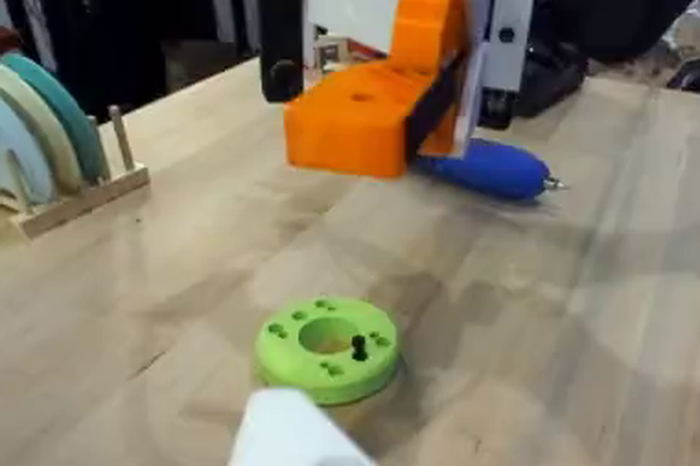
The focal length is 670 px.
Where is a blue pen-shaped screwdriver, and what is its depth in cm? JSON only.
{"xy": [485, 168], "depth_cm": 60.2}
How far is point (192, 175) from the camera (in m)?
0.639
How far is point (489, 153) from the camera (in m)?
0.606
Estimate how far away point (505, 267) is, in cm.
52.7
